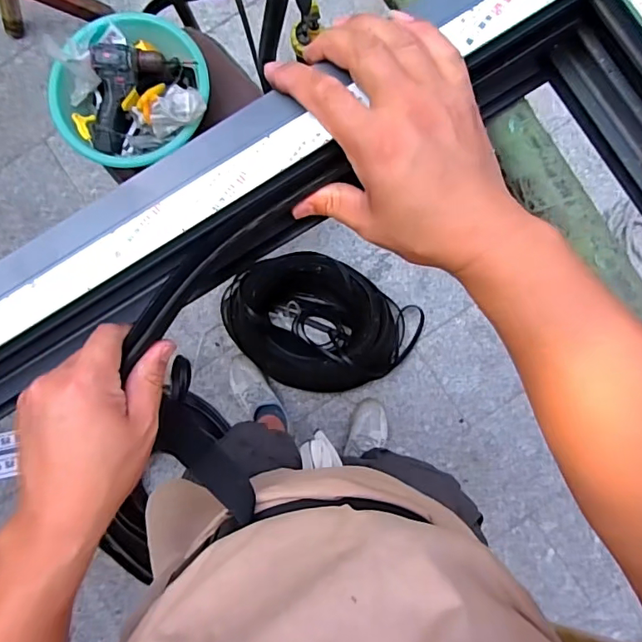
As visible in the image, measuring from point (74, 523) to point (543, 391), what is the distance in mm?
311

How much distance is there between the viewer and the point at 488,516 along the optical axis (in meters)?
1.415

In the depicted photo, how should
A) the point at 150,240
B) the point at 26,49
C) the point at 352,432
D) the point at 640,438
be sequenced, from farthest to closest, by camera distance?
1. the point at 26,49
2. the point at 352,432
3. the point at 150,240
4. the point at 640,438

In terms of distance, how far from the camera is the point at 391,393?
4.754ft

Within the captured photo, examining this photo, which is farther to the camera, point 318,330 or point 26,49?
point 26,49

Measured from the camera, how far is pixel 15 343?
1.104 feet

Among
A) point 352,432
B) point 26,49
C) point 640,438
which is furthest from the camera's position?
point 26,49

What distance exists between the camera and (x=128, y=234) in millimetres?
326

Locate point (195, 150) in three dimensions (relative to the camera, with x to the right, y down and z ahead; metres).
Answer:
(-0.084, -0.115, 0.330)

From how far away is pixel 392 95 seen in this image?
0.297m

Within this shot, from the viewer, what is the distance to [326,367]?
4.343ft

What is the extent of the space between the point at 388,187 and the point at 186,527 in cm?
35.4

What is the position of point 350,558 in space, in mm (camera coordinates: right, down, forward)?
(19, 149, 310)

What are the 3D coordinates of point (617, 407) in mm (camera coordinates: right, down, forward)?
(169, 49, 281)

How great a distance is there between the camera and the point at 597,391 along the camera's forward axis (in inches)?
11.28

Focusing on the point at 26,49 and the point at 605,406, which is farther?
the point at 26,49

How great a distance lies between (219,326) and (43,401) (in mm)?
1161

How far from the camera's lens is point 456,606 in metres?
0.292

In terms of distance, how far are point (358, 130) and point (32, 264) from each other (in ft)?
0.760

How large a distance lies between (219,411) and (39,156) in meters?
0.978

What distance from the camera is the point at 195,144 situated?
1.080 ft

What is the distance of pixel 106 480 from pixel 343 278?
1.079m

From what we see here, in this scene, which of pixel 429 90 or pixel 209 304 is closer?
pixel 429 90
